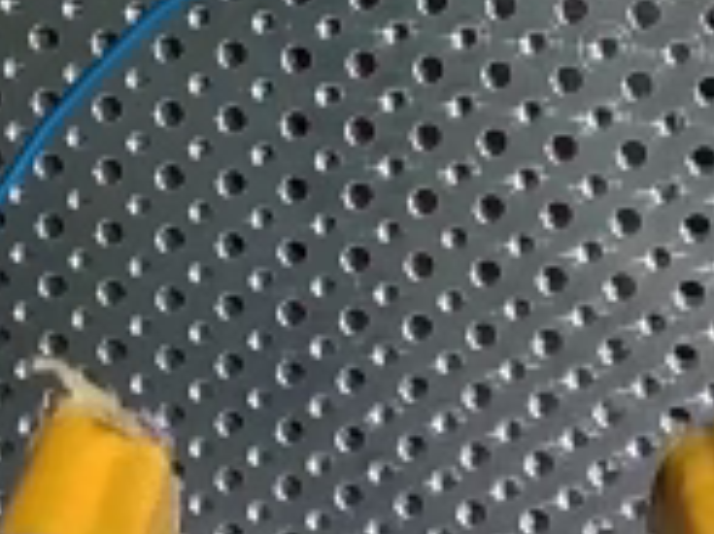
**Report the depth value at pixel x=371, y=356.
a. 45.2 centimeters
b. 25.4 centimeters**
a. 45.2 centimeters

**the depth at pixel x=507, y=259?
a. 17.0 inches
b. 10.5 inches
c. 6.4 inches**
a. 17.0 inches

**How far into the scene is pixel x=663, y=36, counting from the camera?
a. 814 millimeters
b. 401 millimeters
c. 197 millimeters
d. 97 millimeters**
b. 401 millimeters

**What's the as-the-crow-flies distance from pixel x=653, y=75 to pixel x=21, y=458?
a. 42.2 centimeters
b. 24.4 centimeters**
b. 24.4 centimeters

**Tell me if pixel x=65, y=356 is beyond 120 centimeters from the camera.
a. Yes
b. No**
b. No

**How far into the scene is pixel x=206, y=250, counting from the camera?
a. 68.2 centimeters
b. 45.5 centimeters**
b. 45.5 centimeters

